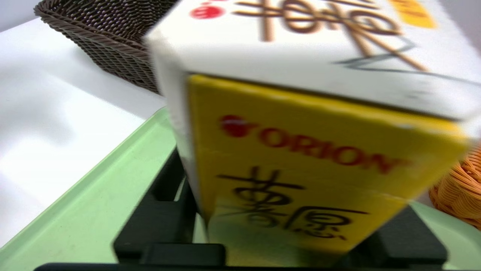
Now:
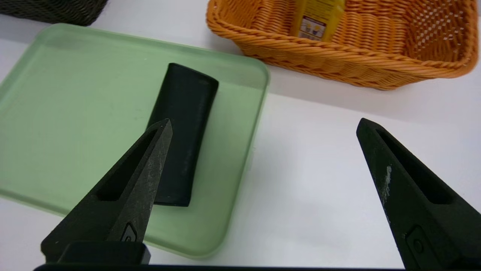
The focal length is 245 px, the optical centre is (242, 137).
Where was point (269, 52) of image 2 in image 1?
out of view
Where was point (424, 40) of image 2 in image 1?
out of view
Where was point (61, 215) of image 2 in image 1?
out of view
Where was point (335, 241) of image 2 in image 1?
out of view
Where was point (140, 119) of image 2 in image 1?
out of view
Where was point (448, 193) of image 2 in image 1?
on the gripper
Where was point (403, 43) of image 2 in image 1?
out of view
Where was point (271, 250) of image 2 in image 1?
out of view
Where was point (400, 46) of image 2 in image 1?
out of view
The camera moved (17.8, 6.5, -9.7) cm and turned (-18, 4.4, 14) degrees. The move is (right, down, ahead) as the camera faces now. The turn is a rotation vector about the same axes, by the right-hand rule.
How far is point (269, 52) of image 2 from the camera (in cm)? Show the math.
Same point in image 1: out of view, so can't triangulate
Depth: about 31.6 cm
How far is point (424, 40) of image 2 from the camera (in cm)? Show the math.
Same point in image 1: out of view, so can't triangulate
Depth: about 31.4 cm
